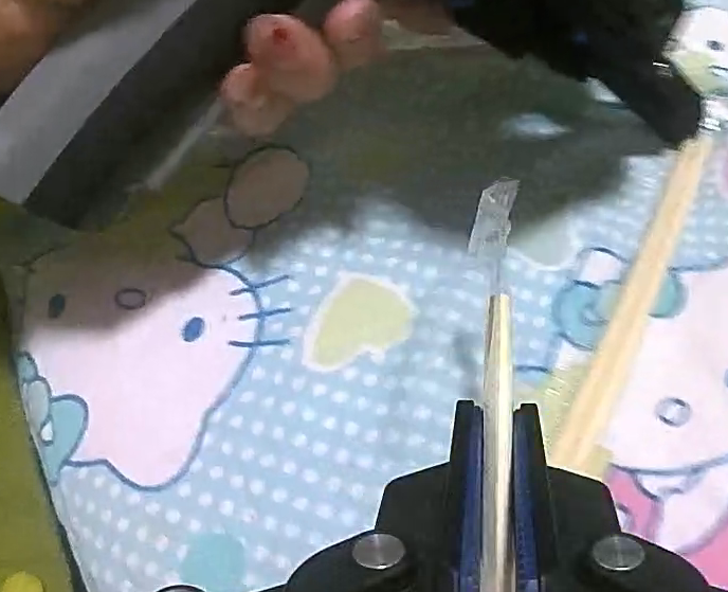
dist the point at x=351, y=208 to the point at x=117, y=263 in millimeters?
77mm.
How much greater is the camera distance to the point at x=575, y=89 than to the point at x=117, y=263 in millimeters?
30mm.
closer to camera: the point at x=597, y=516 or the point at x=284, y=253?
The point at x=597, y=516.
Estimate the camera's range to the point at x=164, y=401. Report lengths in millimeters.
166mm.
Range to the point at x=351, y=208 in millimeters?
200mm.
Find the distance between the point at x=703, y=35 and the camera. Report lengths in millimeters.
248mm.
